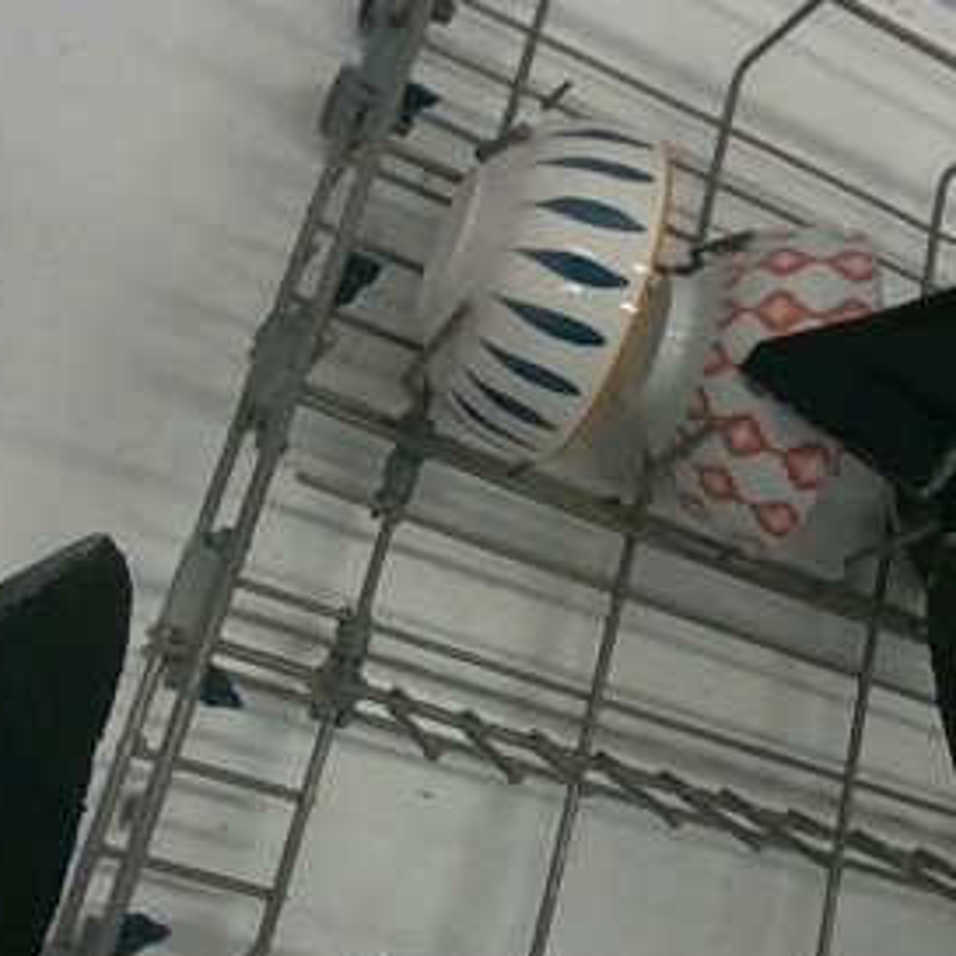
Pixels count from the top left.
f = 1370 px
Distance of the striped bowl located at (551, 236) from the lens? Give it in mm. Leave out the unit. 389
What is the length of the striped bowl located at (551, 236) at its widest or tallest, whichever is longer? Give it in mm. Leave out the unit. 101
